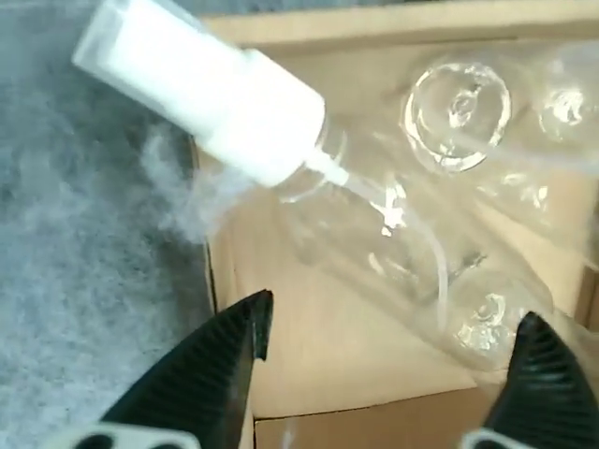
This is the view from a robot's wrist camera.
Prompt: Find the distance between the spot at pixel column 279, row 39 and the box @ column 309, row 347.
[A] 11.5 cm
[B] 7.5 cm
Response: A

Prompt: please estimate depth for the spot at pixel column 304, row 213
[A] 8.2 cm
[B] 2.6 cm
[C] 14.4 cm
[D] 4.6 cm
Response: C

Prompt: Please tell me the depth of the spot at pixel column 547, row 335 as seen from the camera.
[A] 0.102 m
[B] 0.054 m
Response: A

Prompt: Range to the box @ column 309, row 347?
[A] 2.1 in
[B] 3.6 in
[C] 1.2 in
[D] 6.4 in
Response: D

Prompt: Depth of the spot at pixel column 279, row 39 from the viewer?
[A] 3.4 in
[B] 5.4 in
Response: A

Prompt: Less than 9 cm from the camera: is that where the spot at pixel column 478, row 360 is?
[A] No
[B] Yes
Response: A

